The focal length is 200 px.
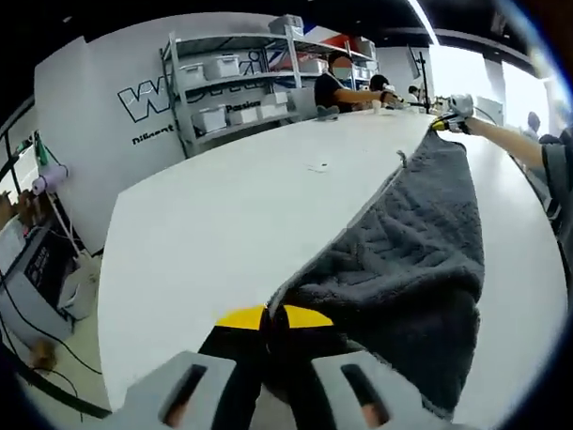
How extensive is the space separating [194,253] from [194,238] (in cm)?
3.5

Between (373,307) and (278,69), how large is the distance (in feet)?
11.107

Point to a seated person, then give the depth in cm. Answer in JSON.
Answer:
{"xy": [347, 93], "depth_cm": 124.7}

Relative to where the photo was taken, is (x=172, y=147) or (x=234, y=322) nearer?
(x=234, y=322)

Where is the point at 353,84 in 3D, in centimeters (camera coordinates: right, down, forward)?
(128.1, -243.4, 298.3)

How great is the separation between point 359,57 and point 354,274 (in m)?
4.727

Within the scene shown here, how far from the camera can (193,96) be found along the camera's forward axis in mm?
1953

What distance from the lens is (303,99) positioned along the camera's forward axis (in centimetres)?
158.6

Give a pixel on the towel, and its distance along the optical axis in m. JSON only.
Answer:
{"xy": [412, 260], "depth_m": 0.145}

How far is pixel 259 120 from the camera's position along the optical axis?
2.012 metres

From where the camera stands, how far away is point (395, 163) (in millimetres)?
380

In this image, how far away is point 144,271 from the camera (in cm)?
21.1

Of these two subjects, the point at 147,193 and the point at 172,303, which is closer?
the point at 172,303

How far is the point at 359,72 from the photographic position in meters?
3.042

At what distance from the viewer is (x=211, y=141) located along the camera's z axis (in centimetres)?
232.6

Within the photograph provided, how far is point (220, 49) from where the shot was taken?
5.855ft

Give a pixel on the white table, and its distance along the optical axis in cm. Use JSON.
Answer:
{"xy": [230, 222], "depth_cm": 28.2}

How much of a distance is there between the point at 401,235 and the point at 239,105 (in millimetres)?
2847

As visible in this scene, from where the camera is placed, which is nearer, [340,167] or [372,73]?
[340,167]

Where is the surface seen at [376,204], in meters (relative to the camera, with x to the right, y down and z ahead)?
(0.112, -0.013, 0.230)
